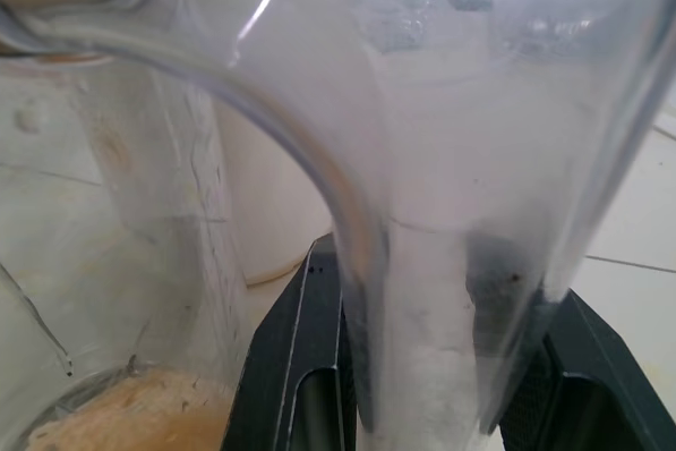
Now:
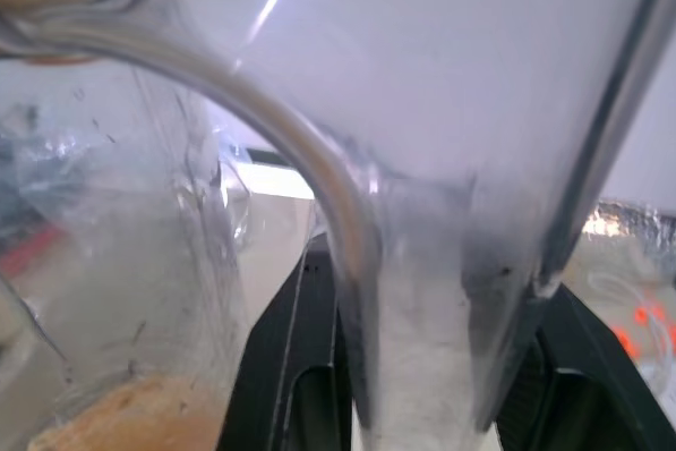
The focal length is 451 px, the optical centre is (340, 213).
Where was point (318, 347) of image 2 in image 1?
on the gripper
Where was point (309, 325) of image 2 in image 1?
on the gripper
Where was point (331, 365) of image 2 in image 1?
on the gripper
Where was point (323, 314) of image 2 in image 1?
on the gripper
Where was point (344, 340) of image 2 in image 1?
on the gripper
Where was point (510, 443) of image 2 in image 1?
on the gripper
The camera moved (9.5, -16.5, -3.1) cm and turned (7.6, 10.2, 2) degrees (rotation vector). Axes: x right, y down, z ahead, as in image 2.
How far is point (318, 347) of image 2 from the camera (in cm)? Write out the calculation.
Same point in image 1: it moves with the camera, so can't triangulate
Depth by eye ≈ 6.3 cm
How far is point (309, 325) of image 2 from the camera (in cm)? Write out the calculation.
Same point in image 1: it moves with the camera, so can't triangulate
Depth by eye ≈ 6.5 cm
